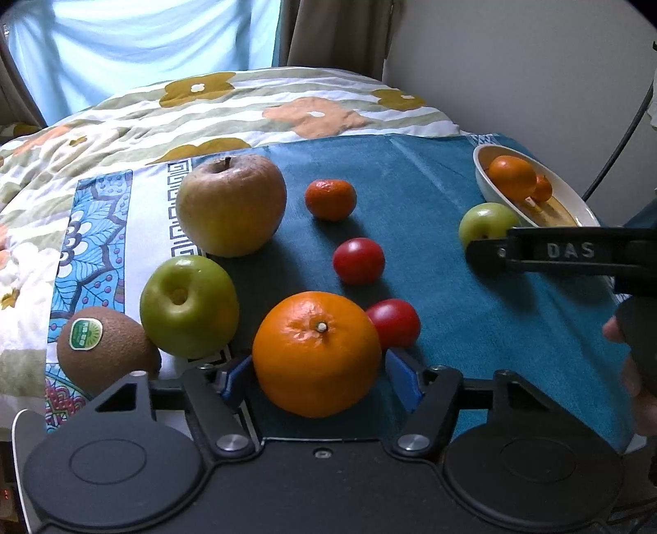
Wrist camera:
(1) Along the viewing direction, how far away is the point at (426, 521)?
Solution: The point at (426, 521) sits about 0.039 m away.
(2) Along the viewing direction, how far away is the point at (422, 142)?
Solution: The point at (422, 142) sits about 0.356 m away.
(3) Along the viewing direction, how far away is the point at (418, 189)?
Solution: The point at (418, 189) sits about 0.281 m away.
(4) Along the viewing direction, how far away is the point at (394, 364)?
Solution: The point at (394, 364) sits about 0.122 m away.
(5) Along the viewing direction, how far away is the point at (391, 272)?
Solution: The point at (391, 272) sits about 0.214 m away.
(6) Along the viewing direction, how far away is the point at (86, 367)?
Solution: The point at (86, 367) sits about 0.112 m away.
